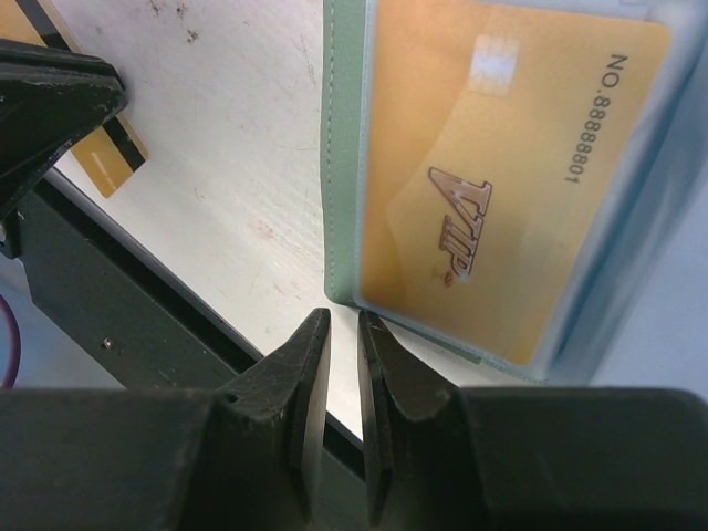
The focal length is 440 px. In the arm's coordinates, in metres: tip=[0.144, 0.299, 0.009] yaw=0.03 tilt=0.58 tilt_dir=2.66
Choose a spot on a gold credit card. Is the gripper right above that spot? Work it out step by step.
Gold credit card: at (507, 107)
Going straight down, the gripper lands at: (349, 312)
Error right in the image ≈ 0.039 m
Error up in the image ≈ 0.076 m
Image right, in the arm's axes = (cos(yaw), sin(yaw)) = (cos(0.03), sin(0.03)) = (1.000, 0.030)
Image up, in the arm's axes = (-sin(yaw), cos(yaw)) = (-0.030, 1.000)
Move = error right × image right + error up × image up = 0.039 × (1.000, 0.030) + 0.076 × (-0.030, 1.000) = (0.037, 0.077) m
Target = tip + move = (0.144, 0.299) + (0.037, 0.077) = (0.181, 0.376) m
Length of the move = √(0.037² + 0.077²) = 0.085 m
Lined up (within 0.02 m)? 0.085 ≥ 0.02, so no
